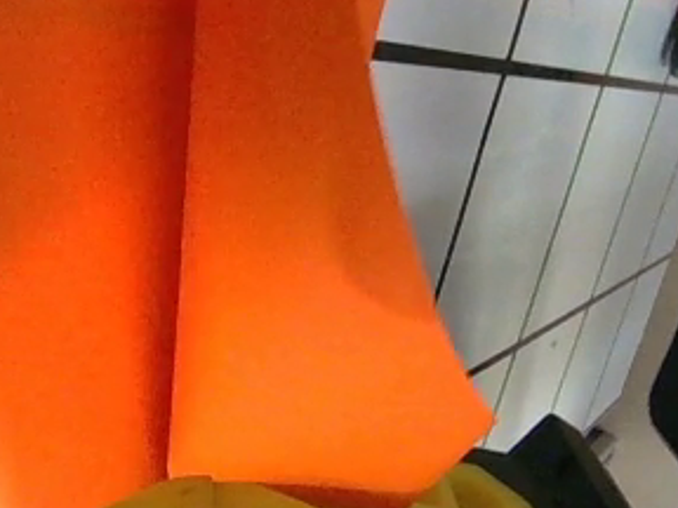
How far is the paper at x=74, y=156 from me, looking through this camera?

4.5 in or so.

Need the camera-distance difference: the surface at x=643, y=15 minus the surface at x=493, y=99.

I'd say 4.0 in.

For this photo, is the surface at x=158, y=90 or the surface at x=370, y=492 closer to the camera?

The surface at x=158, y=90 is closer to the camera.

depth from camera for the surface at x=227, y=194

4.7 in.

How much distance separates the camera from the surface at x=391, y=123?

7.9 in, roughly.

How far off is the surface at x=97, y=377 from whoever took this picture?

The surface at x=97, y=377 sits about 5.2 in away.

